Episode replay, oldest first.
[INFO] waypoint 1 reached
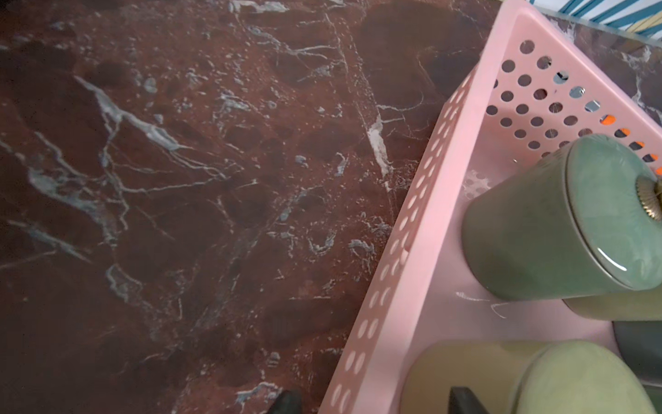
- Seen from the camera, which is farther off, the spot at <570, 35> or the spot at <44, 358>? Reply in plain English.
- The spot at <570, 35> is the farther one.
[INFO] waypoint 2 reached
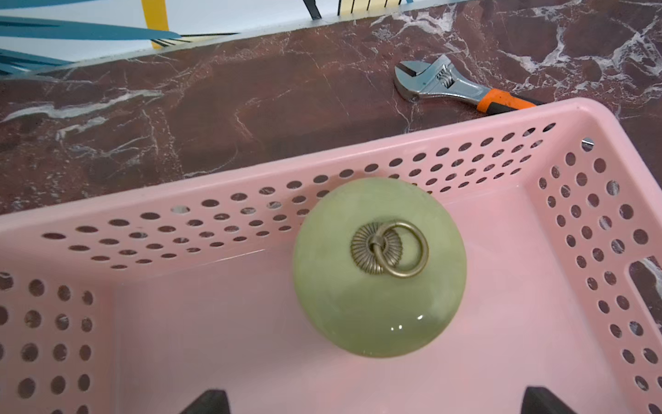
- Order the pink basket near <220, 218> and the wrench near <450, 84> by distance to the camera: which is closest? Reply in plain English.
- That's the pink basket.
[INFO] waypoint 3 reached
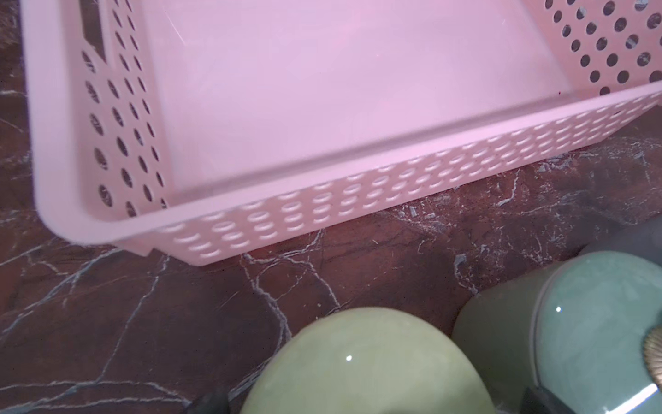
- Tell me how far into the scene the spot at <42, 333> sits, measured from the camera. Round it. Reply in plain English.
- Its depth is about 17 centimeters.
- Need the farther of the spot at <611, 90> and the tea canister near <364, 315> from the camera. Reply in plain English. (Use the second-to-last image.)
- The spot at <611, 90> sits farther back.
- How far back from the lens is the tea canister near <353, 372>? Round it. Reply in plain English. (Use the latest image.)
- The tea canister near <353, 372> sits about 8 centimeters away.
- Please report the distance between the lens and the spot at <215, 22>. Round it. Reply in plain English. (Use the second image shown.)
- It's roughly 34 centimeters from the lens.
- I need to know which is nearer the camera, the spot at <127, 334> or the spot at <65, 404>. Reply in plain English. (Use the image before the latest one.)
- It's the spot at <65, 404>.
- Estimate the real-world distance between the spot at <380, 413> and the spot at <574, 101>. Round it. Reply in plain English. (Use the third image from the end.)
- About 22 centimeters.
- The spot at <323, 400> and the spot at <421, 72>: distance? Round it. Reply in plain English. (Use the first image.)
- Around 23 centimeters, point to point.
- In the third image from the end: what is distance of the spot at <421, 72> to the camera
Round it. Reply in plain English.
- Depth: 25 centimeters.
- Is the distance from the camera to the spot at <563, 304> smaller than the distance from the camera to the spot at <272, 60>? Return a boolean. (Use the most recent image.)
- True
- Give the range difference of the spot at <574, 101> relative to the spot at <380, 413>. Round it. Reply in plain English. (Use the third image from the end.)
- The spot at <574, 101> is 10 centimeters farther back.
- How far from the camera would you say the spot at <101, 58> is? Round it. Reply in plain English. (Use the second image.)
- It's 34 centimeters away.
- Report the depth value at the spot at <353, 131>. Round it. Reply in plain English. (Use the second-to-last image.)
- I'd estimate 27 centimeters.
